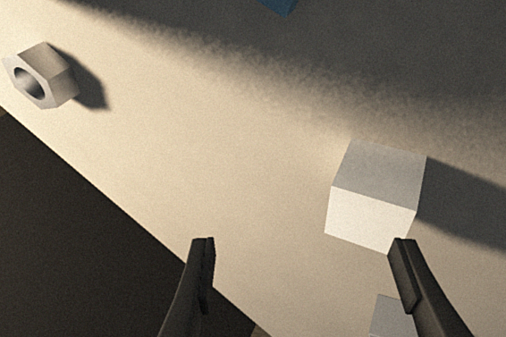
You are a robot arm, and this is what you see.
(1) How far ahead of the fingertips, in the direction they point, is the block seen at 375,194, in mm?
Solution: 19 millimeters.
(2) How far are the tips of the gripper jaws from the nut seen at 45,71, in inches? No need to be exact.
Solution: 7 inches.
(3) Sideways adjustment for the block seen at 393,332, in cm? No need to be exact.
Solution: 6 centimeters right.
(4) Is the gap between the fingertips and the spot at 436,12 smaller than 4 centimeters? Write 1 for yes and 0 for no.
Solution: 0
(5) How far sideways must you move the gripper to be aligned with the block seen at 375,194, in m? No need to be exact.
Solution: 0.03 meters right.
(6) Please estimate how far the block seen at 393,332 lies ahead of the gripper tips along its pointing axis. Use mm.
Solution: 18 millimeters.
